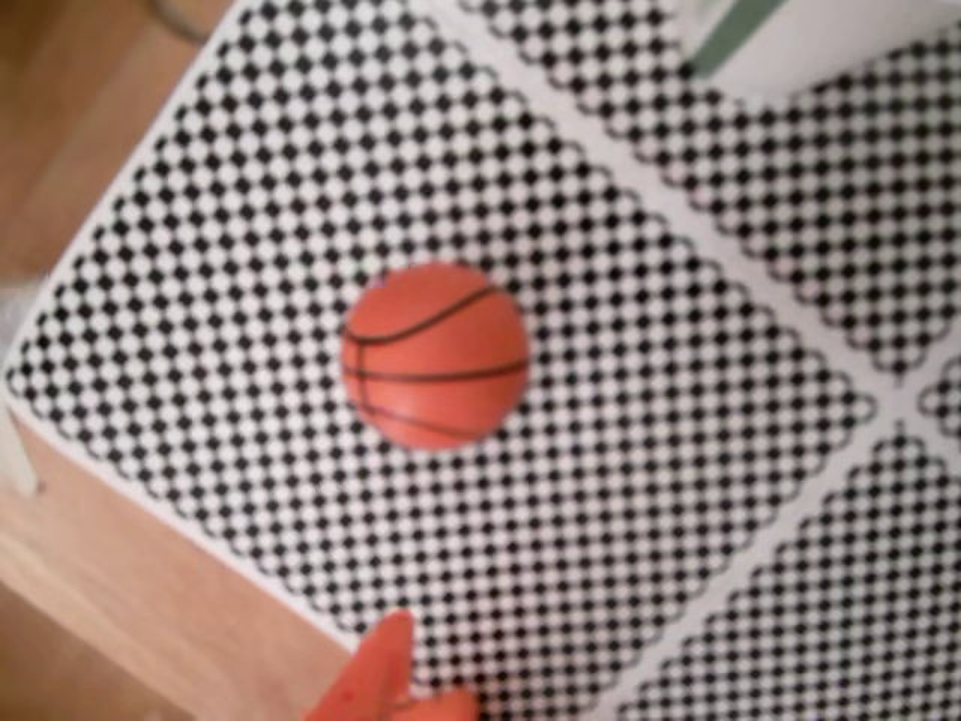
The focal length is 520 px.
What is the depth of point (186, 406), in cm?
20.9
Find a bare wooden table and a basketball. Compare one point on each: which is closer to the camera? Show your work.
Bare wooden table: pixel (137, 588), depth ≈ 22.2 cm
Basketball: pixel (437, 356), depth ≈ 14.4 cm
Depths: 14.4 < 22.2
Closer to the camera: basketball
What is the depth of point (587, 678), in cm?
23.2
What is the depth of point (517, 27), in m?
0.183
